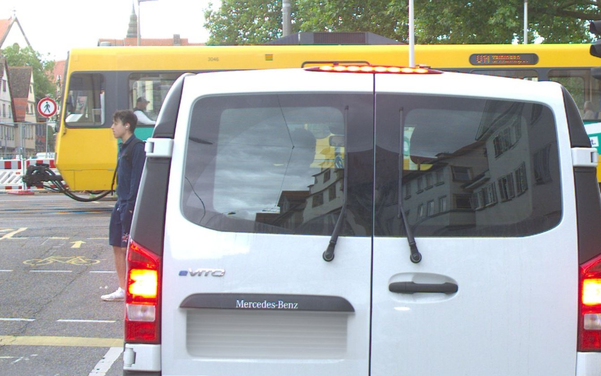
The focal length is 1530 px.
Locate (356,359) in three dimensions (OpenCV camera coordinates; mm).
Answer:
(196, 604, 5404)

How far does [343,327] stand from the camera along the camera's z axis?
18.0ft

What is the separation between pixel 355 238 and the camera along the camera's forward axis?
5.41 m

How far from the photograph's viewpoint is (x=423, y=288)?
5.44 meters

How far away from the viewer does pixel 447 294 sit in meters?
5.42

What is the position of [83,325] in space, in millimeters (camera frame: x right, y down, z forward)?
(-1852, 1170, 13141)

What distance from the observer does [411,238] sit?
17.8ft

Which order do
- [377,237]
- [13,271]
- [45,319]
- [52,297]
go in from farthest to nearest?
[13,271] > [52,297] > [45,319] > [377,237]

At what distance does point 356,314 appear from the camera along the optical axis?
17.7 feet

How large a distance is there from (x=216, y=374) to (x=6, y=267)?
13.9 meters

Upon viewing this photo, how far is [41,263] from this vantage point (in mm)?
19231

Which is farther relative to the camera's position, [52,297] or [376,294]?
[52,297]

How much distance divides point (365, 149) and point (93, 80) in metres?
29.4

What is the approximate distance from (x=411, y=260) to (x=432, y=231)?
0.43ft

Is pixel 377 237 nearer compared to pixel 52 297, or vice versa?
pixel 377 237

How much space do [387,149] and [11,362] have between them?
626 cm

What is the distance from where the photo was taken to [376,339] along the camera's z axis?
5458mm

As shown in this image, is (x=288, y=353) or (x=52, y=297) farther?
(x=52, y=297)

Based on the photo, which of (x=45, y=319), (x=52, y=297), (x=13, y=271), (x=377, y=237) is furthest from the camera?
(x=13, y=271)

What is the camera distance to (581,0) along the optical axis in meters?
48.8

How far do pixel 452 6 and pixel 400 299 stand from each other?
45284 mm

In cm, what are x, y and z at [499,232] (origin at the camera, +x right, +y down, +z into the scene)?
(71, 16, 547)

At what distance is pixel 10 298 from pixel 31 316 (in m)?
1.65
